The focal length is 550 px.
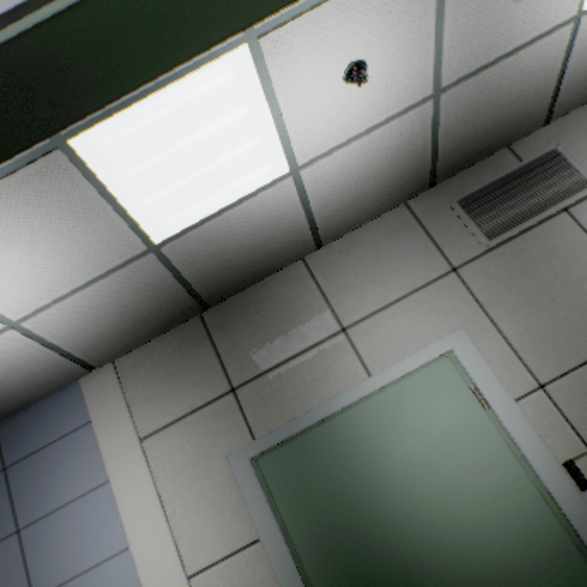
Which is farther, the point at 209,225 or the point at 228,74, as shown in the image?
the point at 209,225

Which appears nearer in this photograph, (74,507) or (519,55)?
(519,55)

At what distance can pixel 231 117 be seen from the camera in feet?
9.41

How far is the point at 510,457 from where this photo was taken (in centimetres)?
341

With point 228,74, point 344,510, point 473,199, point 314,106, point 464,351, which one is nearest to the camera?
point 228,74

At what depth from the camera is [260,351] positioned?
4.06 meters

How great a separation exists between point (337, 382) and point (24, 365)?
2.19m

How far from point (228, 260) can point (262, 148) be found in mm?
987

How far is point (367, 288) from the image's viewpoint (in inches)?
161

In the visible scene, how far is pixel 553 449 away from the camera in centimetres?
339

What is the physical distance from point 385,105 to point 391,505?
2.47m

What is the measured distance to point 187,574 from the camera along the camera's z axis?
138 inches

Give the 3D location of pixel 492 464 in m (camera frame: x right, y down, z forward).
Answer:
(1.24, 1.07, 3.41)

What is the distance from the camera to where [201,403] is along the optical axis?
3984 millimetres

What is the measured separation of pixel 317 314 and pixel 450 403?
3.73ft

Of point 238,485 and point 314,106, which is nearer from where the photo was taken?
point 314,106

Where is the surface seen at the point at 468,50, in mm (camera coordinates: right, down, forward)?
(1019, -1419, 3276)

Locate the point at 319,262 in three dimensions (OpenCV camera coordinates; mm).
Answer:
(195, -233, 4275)

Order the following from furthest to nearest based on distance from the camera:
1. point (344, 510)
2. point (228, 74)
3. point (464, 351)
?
point (464, 351)
point (344, 510)
point (228, 74)

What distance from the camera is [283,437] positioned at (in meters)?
3.73

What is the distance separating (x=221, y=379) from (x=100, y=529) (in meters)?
1.33

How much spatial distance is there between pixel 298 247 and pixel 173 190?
1291 mm

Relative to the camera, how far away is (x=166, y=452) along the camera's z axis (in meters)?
3.88
